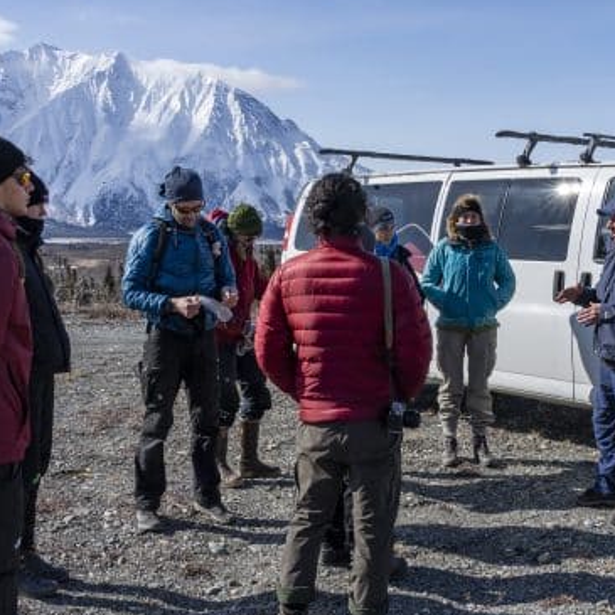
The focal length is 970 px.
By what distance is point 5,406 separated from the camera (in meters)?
3.78

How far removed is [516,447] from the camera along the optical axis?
821cm

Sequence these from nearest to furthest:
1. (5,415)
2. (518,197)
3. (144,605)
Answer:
(5,415) < (144,605) < (518,197)

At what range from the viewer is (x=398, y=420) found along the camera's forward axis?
13.7 feet

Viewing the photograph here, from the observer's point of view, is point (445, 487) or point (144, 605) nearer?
point (144, 605)

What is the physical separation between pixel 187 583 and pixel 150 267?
1.85 meters

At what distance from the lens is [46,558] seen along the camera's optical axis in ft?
19.0

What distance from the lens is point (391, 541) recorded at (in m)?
4.29

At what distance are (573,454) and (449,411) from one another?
133 cm

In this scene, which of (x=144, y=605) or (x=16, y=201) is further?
(x=144, y=605)

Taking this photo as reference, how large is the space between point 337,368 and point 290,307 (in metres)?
0.35

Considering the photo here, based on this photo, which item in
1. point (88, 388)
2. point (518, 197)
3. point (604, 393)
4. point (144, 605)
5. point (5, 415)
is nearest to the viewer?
point (5, 415)

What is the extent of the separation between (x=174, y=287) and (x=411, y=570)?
218 centimetres

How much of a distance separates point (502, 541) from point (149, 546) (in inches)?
84.6

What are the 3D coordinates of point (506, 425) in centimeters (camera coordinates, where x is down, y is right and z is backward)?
(111, 187, -900)

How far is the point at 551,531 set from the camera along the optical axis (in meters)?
5.92

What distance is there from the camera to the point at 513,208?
317 inches

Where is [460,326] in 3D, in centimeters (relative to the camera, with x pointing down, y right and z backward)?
(14, 115, -720)

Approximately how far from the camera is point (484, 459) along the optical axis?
7645 mm

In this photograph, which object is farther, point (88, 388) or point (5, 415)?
point (88, 388)

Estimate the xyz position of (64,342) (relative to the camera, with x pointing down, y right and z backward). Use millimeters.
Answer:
(183, -1240, -5093)

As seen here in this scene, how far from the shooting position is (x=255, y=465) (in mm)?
7432

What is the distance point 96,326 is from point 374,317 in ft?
56.6
